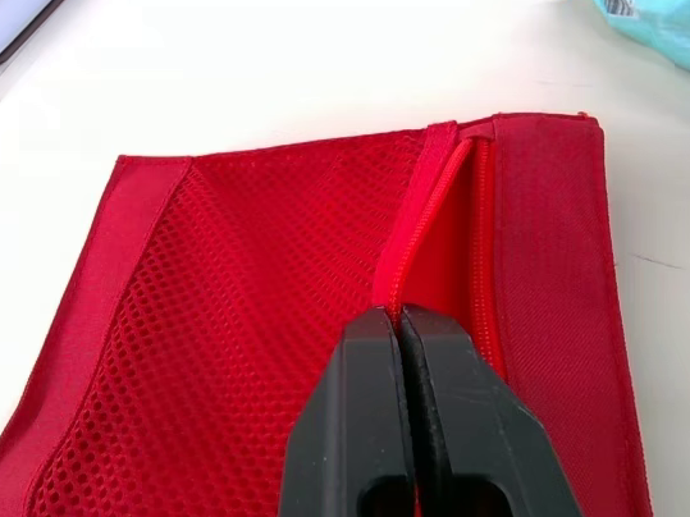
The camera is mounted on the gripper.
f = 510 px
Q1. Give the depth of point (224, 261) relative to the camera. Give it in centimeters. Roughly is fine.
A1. 17 centimeters

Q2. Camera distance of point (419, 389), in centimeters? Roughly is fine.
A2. 7 centimeters

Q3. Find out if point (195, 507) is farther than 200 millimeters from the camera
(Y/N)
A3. N

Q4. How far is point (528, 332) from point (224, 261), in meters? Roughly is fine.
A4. 0.10 meters

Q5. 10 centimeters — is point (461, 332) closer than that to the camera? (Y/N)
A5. Y

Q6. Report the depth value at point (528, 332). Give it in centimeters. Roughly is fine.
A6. 12 centimeters

